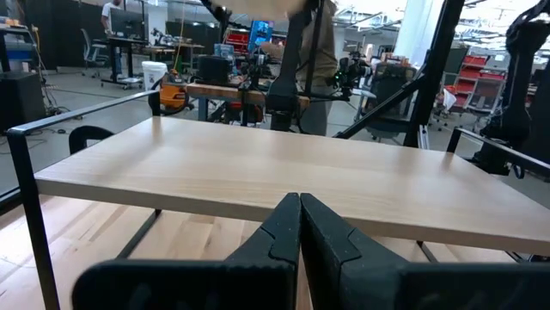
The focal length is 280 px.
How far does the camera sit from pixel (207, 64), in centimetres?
Approx. 218.3 centimetres

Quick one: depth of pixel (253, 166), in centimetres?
Approx. 26.2 centimetres

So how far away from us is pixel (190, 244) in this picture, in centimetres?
Approx. 36.9 centimetres

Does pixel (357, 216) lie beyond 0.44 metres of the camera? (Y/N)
N

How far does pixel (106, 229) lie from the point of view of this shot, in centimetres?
Approx. 37.4 centimetres

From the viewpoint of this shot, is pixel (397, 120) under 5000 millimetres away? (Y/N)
Y

